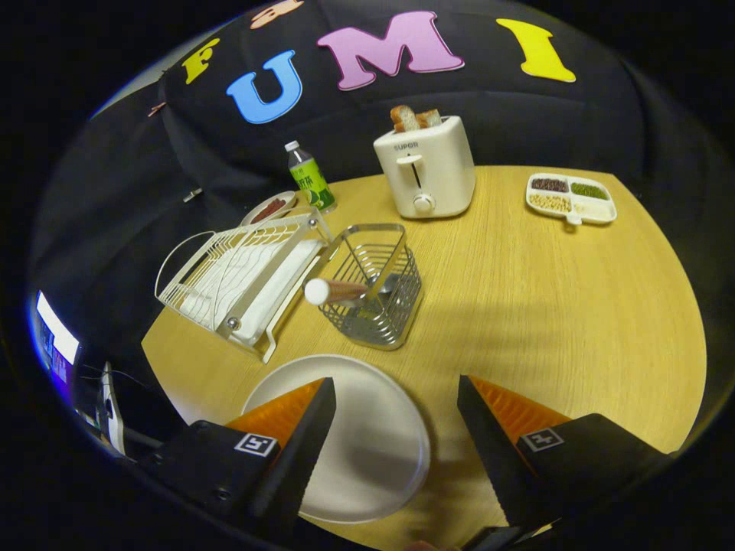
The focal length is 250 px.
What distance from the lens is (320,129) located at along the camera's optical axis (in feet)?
2.129

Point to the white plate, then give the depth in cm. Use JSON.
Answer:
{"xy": [368, 451], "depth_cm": 16.7}

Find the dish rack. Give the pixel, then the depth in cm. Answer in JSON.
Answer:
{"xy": [241, 280], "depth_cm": 47.3}

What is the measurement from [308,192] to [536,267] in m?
0.482

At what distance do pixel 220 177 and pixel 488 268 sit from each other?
4.017 feet

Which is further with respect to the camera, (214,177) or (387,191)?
(214,177)

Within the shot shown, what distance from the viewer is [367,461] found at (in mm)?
159

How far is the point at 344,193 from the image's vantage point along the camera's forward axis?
0.643 meters

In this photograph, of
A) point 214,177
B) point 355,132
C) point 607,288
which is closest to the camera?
point 607,288

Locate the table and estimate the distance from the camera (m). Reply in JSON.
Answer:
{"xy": [552, 307], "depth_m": 0.201}

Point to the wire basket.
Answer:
(377,286)

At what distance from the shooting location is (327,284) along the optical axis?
0.604 feet

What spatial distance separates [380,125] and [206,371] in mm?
772

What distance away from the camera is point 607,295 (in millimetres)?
175

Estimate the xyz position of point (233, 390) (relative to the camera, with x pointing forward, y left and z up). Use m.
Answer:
(0.281, 0.196, -0.180)

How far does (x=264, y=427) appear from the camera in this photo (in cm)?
8.2

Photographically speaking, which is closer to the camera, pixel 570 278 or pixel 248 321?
pixel 570 278

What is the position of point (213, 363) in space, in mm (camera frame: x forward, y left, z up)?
(340, 265, -163)

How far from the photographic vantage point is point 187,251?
97.6 centimetres

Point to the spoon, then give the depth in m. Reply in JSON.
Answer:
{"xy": [346, 291], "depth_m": 0.198}

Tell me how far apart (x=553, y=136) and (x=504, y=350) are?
644 mm

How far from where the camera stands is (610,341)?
0.465 feet
